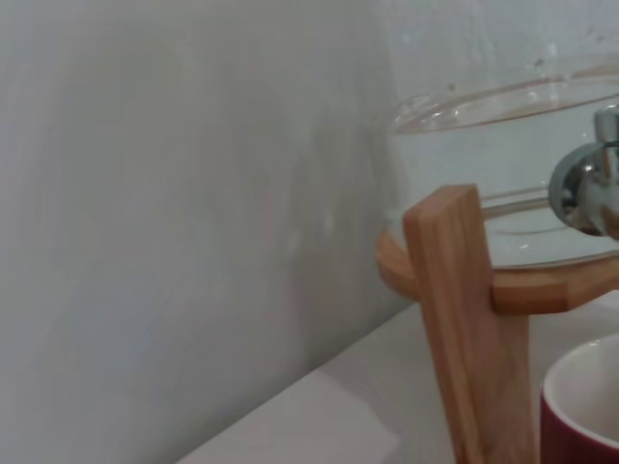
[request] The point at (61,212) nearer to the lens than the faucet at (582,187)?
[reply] No
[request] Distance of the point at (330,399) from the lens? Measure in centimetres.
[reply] 36 cm
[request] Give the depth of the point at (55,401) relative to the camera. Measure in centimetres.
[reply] 30 cm
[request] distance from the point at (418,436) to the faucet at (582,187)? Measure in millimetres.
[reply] 169 mm
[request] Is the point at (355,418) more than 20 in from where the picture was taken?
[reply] No
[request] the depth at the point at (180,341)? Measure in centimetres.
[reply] 34 cm
